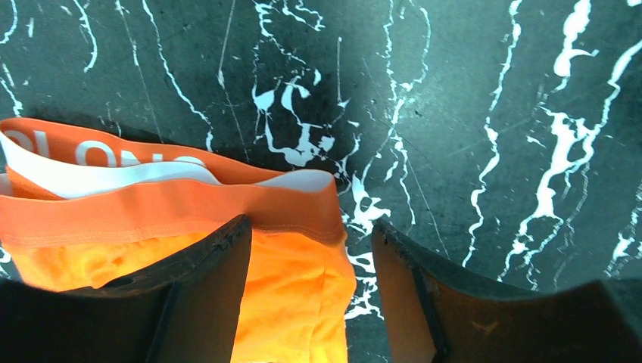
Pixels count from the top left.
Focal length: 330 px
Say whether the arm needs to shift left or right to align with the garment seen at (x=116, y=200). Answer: Left.
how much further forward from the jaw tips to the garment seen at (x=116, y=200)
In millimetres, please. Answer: I'd say 5 mm.
